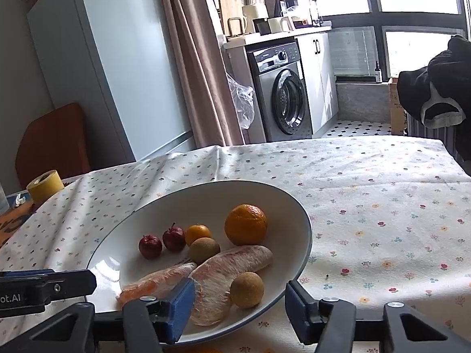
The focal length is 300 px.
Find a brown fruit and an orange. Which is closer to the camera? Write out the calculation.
Brown fruit: pixel (246, 288), depth ≈ 21.2 cm
Orange: pixel (246, 222), depth ≈ 26.8 cm
Depths: 21.2 < 26.8
Closer to the camera: brown fruit
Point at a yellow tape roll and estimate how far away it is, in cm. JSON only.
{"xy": [47, 184], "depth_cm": 52.5}
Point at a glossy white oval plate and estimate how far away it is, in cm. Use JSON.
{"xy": [116, 263], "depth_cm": 27.9}
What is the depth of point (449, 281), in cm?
18.7
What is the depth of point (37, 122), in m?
1.09
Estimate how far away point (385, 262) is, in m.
0.23
